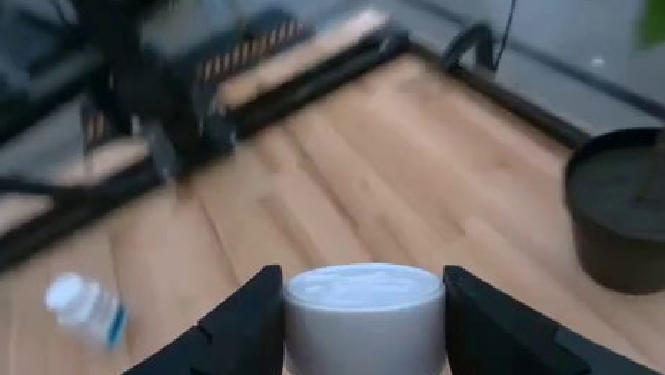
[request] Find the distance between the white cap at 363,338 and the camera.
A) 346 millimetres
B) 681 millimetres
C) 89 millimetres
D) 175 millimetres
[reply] C) 89 millimetres
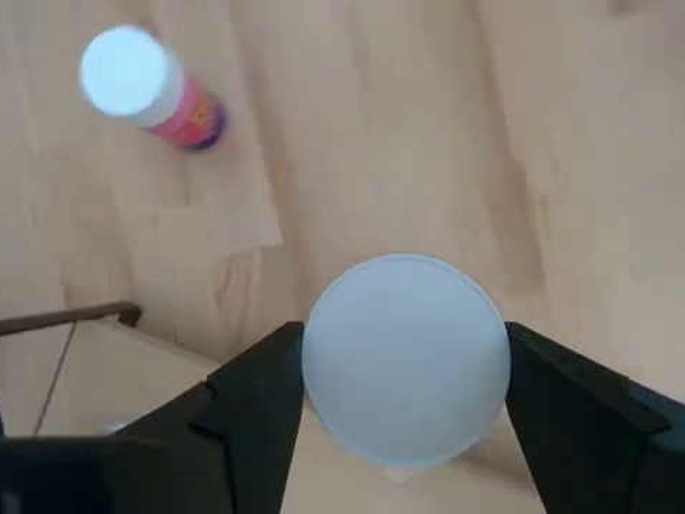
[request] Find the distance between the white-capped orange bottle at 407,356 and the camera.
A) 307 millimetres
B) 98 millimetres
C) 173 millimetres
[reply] B) 98 millimetres
